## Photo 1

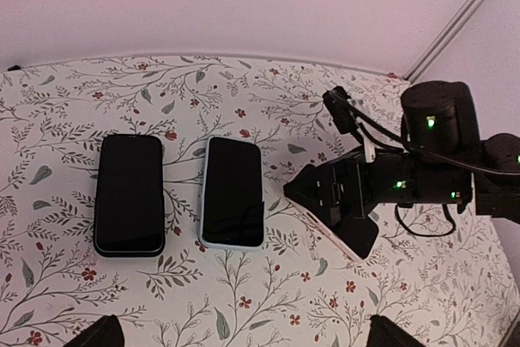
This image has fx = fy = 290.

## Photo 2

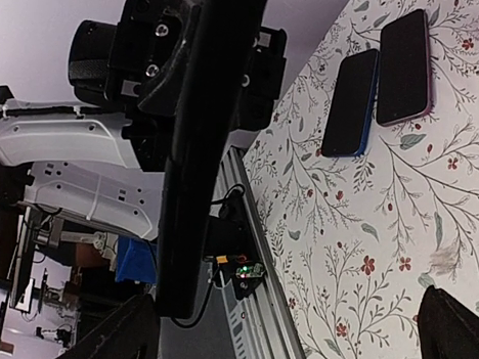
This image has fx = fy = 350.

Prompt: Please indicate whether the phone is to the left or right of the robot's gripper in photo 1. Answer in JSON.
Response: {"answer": "left"}

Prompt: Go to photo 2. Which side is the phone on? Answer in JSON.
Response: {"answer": "right"}

